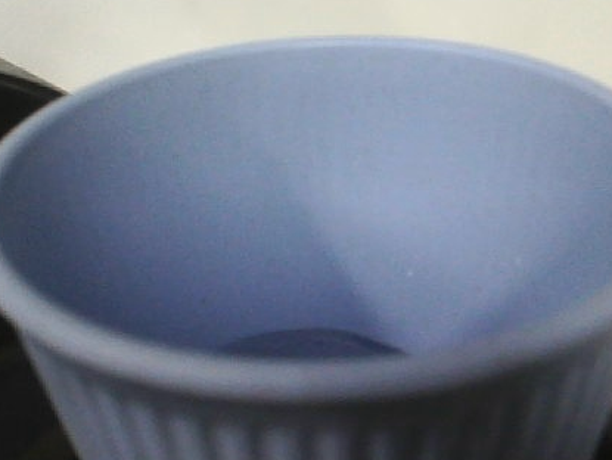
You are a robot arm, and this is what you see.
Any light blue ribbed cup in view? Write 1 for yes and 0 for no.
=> 1
